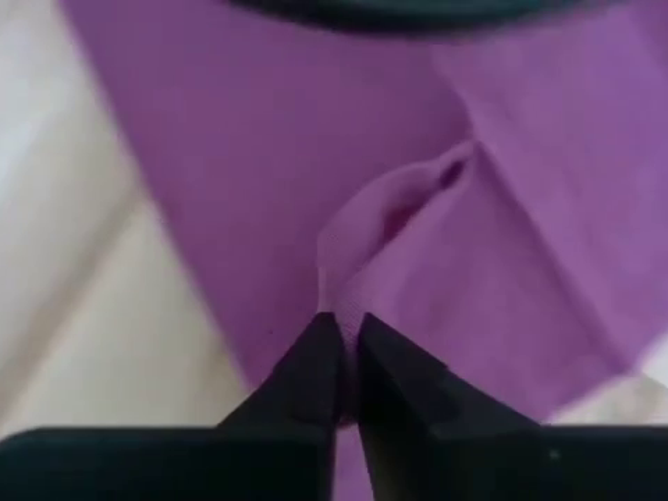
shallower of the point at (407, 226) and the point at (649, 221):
point at (407, 226)
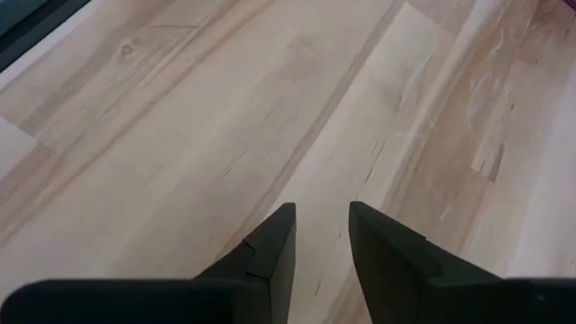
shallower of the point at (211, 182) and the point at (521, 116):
point at (211, 182)
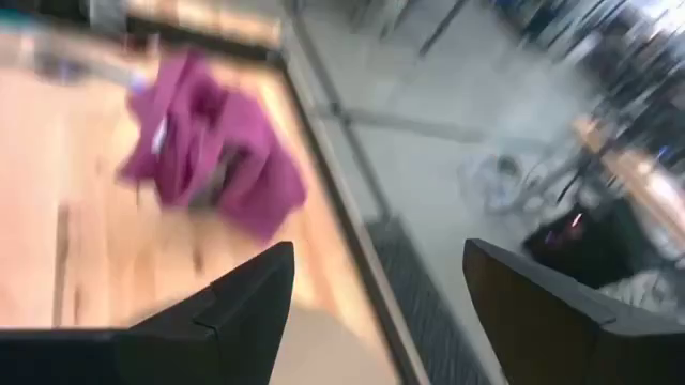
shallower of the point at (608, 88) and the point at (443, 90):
point at (443, 90)
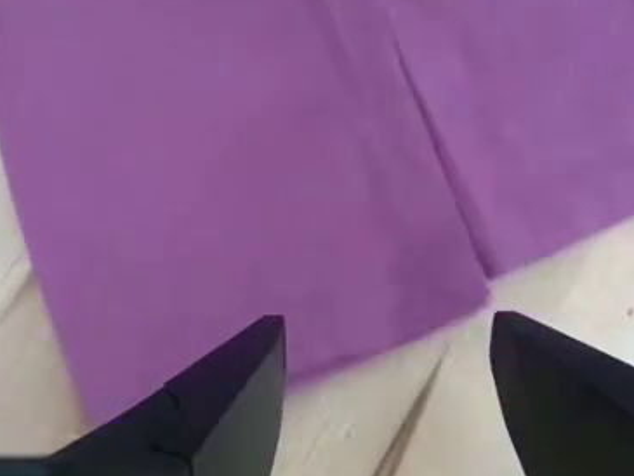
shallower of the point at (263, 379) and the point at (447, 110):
point at (263, 379)
